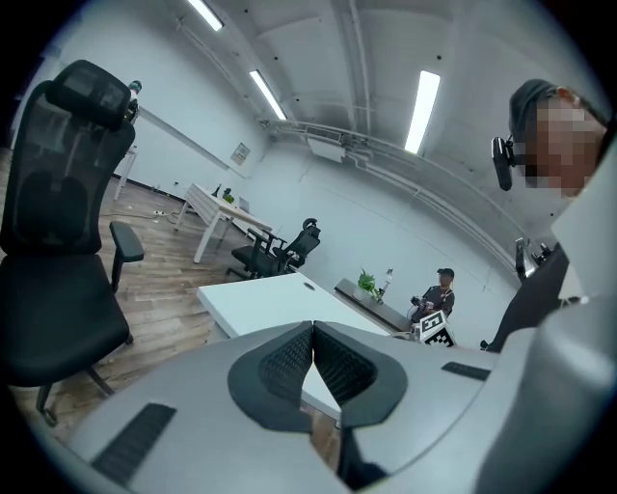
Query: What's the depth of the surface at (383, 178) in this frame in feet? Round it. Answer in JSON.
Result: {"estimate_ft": 9}
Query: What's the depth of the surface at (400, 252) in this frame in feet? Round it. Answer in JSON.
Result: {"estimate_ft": 9}
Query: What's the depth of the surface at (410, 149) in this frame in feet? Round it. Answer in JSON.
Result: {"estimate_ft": 6}
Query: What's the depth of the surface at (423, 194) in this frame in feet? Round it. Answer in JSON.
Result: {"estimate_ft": 8}
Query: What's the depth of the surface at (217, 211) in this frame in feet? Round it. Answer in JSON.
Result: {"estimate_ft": 5}
